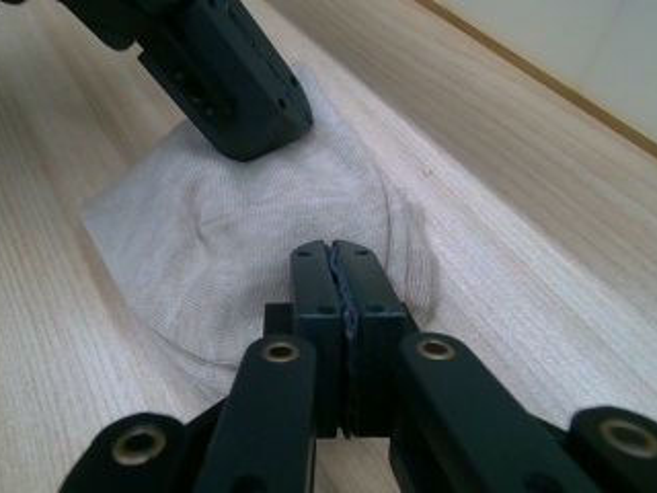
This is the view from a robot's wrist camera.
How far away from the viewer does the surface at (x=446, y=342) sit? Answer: 6.7 cm
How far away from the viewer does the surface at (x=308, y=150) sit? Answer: 10.7 cm
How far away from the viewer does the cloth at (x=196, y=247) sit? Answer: 10.0 cm
